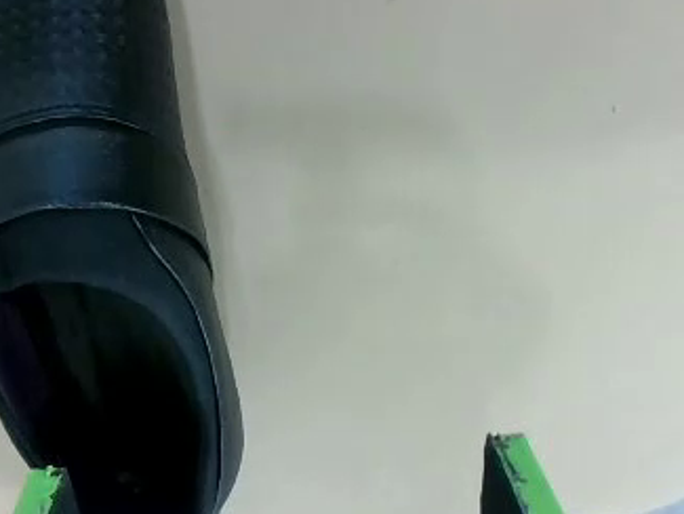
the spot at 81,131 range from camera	18.2 centimeters
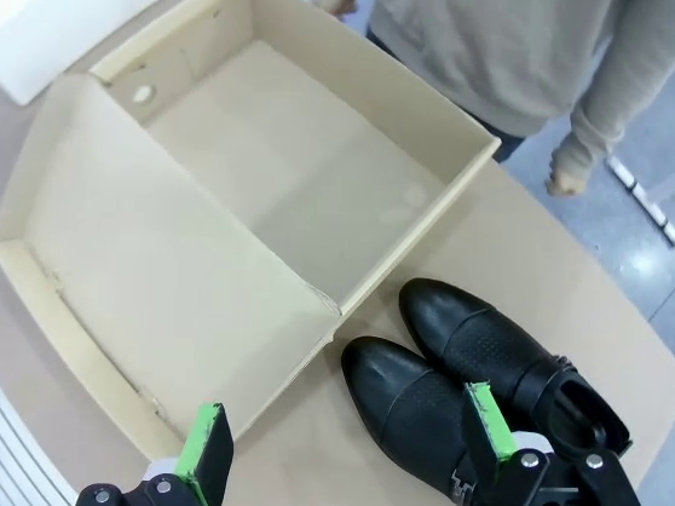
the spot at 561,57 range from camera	46.5 centimeters
